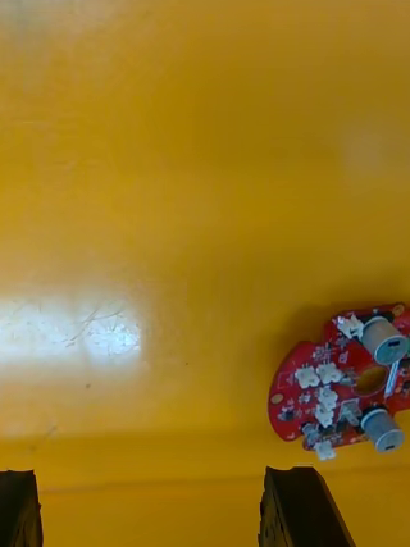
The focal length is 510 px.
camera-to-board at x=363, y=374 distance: 251 mm
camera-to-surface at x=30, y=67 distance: 168 mm
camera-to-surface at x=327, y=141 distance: 198 mm
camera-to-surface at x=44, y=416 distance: 252 mm
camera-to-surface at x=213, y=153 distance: 194 mm
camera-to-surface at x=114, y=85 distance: 175 mm
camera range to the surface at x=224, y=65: 178 mm
